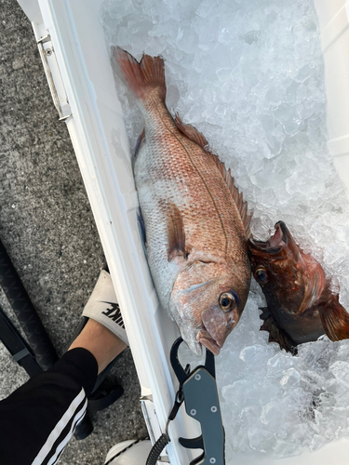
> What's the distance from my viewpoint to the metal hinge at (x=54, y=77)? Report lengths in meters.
0.581 metres
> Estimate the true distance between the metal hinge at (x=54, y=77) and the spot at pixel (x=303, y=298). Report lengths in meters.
0.524 metres
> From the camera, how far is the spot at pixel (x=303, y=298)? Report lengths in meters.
0.654 metres
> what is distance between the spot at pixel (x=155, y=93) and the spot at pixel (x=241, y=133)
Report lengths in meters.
0.179 metres
